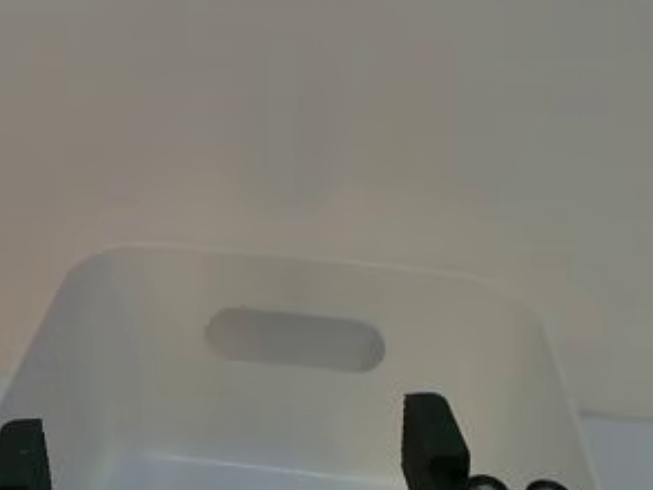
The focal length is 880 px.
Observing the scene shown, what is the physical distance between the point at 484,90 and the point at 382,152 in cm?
5.2

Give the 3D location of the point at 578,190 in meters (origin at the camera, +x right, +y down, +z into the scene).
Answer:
(0.112, -0.026, 0.413)

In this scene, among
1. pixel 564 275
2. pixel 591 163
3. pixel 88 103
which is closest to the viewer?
pixel 88 103

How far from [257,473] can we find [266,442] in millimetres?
15

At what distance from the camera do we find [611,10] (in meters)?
0.365

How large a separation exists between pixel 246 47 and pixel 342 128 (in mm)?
57

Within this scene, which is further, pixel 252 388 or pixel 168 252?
pixel 252 388

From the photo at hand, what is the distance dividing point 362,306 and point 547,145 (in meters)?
0.108

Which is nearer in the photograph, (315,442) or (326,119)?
(326,119)

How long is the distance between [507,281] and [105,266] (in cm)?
19.2

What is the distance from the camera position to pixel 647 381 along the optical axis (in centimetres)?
47.8

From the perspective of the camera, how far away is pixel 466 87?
0.383 meters

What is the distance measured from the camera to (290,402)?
1.373ft

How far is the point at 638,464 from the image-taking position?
465 millimetres

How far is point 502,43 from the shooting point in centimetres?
37.2

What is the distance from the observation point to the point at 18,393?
0.313 m

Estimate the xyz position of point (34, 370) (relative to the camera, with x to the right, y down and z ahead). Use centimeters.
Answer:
(-11.1, 4.8, 32.8)

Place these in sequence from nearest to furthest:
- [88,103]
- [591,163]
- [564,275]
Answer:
[88,103], [591,163], [564,275]

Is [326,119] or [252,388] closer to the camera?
[326,119]

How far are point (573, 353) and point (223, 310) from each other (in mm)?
184

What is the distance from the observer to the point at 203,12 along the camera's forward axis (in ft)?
1.175

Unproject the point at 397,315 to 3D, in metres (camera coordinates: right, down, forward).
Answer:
(0.030, 0.030, 0.395)

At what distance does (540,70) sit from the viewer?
379 millimetres
